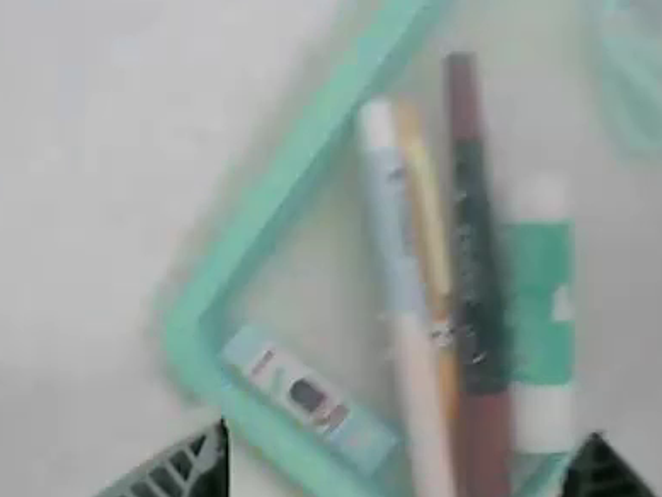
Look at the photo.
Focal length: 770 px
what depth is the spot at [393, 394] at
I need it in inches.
9.7

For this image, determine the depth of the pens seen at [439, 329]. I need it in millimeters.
237

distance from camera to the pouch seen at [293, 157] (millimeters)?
241

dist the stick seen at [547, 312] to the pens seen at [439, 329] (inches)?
1.2

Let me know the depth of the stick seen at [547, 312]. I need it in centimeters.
22.9

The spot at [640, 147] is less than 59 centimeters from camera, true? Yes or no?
Yes.

